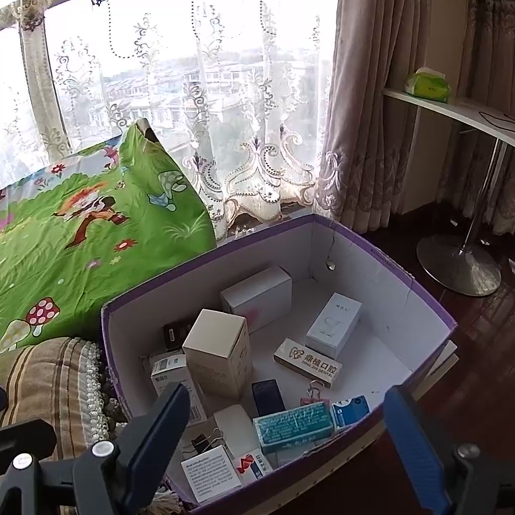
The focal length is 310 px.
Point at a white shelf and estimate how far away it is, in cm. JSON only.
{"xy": [484, 117], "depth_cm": 66.4}
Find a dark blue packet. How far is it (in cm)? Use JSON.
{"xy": [268, 397], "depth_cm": 32.6}
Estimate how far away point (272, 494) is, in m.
0.231
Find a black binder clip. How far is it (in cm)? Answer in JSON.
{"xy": [204, 441], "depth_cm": 29.5}
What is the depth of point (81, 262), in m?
0.367
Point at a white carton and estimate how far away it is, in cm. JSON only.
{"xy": [257, 291], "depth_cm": 37.6}
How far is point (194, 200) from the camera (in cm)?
42.7
